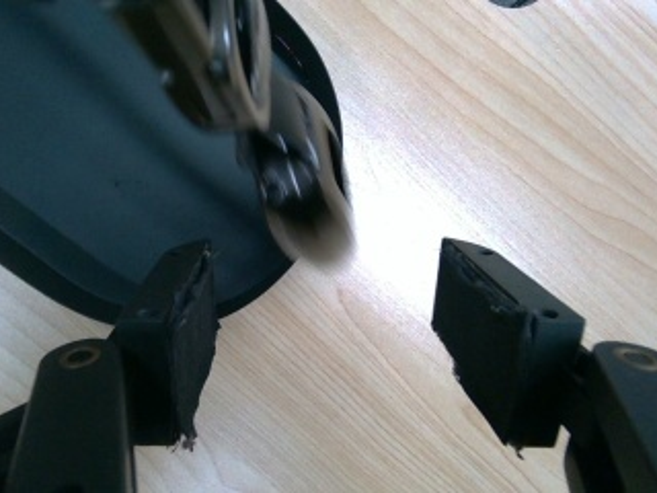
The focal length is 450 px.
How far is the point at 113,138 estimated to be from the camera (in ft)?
0.649

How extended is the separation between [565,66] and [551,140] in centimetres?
3.8

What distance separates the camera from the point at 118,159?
19.9cm

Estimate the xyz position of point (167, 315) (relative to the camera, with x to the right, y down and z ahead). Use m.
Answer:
(-0.025, 0.011, 0.068)

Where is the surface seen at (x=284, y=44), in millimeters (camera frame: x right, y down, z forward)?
(-21, -94, 206)

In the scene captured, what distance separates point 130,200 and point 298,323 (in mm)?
99

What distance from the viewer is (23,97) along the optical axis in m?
0.189

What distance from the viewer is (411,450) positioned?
0.763ft

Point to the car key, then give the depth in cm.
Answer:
(294, 155), 8.6 cm

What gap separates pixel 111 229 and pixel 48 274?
1.42 inches

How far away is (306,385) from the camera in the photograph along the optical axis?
0.725 ft

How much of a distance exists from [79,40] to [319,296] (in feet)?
0.536

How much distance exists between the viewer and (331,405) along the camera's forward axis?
224 millimetres

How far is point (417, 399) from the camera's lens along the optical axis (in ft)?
0.760

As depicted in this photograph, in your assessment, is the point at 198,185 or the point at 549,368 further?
the point at 198,185

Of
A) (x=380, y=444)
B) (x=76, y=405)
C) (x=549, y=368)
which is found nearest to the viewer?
(x=76, y=405)

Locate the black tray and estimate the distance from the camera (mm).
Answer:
(7, 132), 189 mm

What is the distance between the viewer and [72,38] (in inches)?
7.55

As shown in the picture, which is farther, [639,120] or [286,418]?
[639,120]
